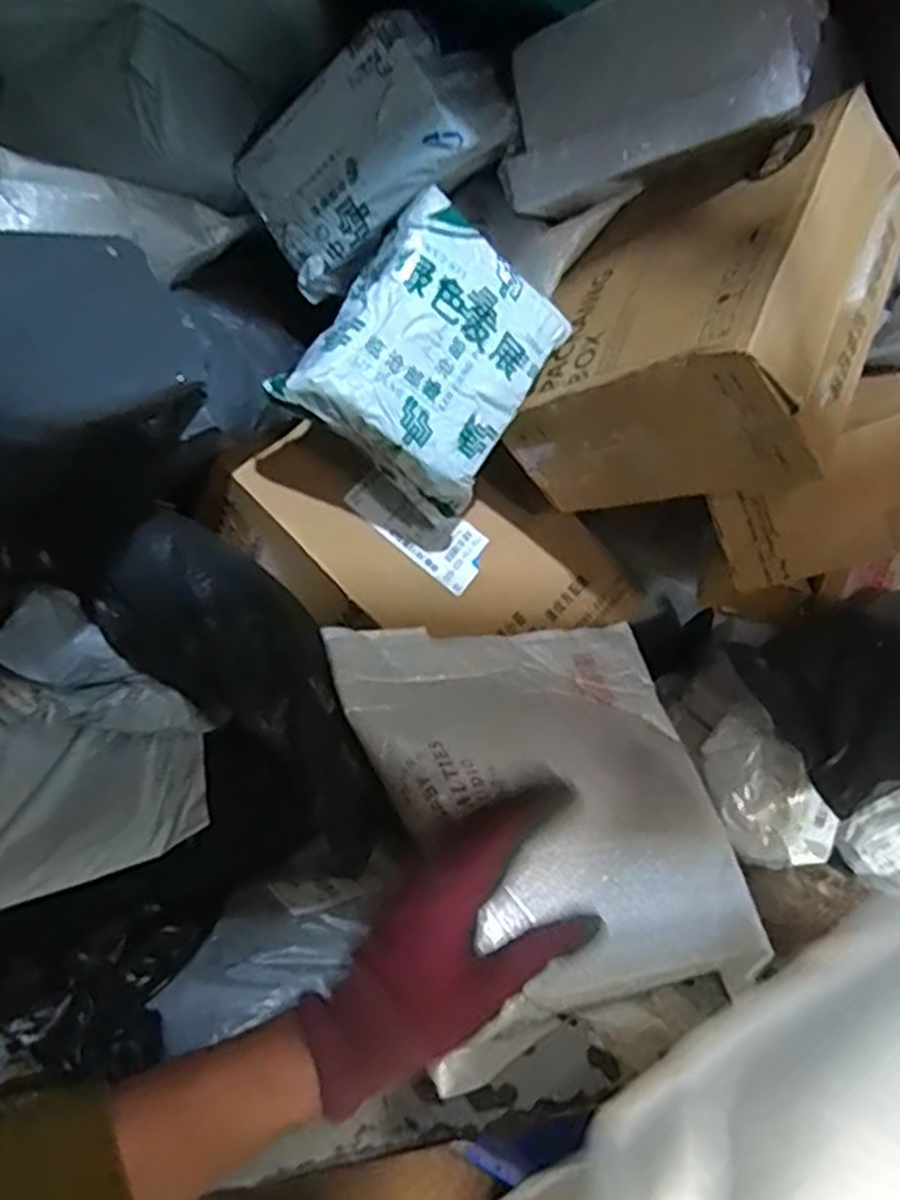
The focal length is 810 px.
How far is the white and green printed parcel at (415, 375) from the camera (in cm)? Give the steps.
Edges: (442, 191), (274, 400)
Physical span ≈ 19.6 cm
Span in pixels = √((442 - 274)² + (400 - 191)²) = 268 px
Distance from the camera = focal length · physical span / span in pixels = 810 · 19.6 / 268 = 59.2 cm
